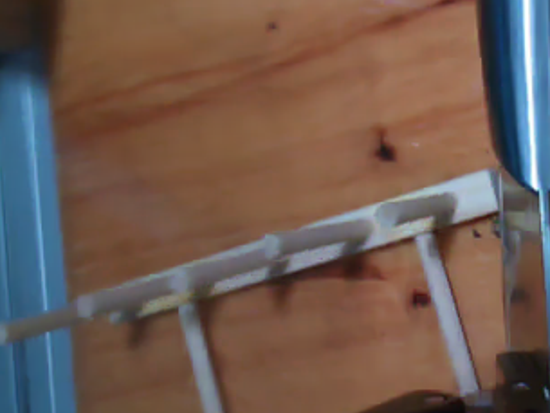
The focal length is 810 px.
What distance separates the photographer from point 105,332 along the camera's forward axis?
465 mm

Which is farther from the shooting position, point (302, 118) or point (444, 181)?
point (302, 118)

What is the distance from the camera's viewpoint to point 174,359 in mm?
446

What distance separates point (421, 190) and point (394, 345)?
7.6cm

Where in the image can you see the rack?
(320,246)

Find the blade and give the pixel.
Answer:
[547,267]

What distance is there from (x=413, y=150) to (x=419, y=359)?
100 mm

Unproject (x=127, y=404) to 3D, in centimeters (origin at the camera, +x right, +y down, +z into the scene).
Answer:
(-7.8, 10.7, 46.0)

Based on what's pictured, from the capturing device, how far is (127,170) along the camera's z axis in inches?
17.94

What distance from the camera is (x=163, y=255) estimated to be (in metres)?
0.45

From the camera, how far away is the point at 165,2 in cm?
44.1

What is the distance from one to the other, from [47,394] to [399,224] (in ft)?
0.78

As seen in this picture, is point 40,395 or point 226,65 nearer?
point 226,65

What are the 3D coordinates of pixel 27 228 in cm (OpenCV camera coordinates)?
(-13.7, 1.2, 48.7)

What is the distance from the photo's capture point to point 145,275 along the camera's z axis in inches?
17.81

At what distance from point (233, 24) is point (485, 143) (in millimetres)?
146

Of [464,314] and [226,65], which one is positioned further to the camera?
[226,65]

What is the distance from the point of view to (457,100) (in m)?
0.37

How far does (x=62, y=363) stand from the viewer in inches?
18.82
